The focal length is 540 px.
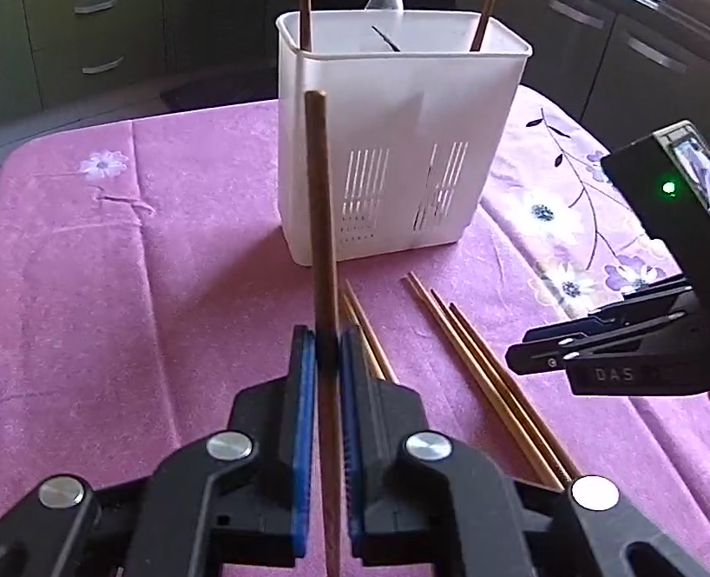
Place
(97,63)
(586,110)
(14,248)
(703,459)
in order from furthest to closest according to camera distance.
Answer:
(97,63) → (586,110) → (14,248) → (703,459)

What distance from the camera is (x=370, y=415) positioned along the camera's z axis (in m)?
0.091

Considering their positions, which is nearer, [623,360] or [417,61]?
[623,360]

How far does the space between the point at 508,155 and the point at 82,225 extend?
37.7 centimetres

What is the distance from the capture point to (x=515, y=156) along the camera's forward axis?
1.580 ft

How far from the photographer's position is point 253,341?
31.6 cm

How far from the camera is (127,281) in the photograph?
0.332 meters

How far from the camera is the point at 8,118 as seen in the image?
144.9cm

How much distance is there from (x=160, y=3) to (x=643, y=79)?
1477 millimetres

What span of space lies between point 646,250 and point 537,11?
2.419 ft

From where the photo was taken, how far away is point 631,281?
1.274 ft

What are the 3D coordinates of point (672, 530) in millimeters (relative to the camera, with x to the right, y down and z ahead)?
(188, 151, 255)

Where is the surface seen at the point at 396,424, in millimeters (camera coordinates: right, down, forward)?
(7, 24, 93)

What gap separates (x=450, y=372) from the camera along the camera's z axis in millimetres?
318

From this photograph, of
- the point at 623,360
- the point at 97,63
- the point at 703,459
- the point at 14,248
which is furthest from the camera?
the point at 97,63

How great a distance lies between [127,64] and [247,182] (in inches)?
60.28

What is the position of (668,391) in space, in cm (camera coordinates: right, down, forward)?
(13.0, 4.7, 19.2)

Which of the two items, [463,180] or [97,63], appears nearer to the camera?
[463,180]

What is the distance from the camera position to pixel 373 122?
0.916 ft

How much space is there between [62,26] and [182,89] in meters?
0.526

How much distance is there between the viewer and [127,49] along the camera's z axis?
61.07 inches

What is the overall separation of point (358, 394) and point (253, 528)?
0.111 ft

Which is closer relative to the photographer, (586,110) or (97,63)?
(586,110)
